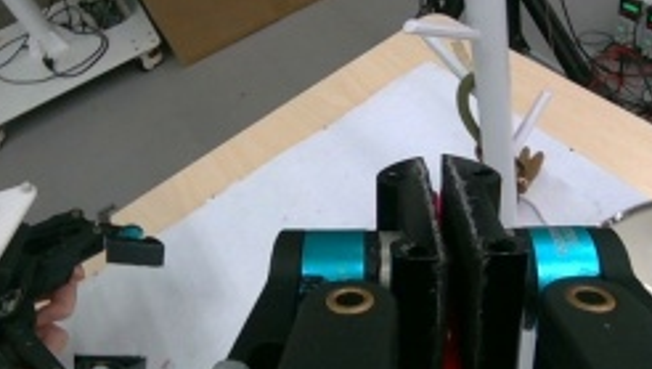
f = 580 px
Could you estimate how much farther the surface at (223, 216) is from the camera than the surface at (502, 306)? In cm, please. Answer: ~45.8 centimeters
Of the two, the surface at (72, 73) and the surface at (226, 242), which is closest to the camera? Answer: the surface at (226, 242)
Tell me the distance from the camera to the surface at (475, 11). In cm, please. Answer: ~28.2 centimeters
Depth to the surface at (197, 351), please. In cm, please. Answer: ~44.9 centimeters
How far is the surface at (59, 118) away from the surface at (226, 242)? In cm, please. Answer: ~167.1 centimeters
Depth to the surface at (59, 118), please. In cm, please. Answer: ~196.5 centimeters
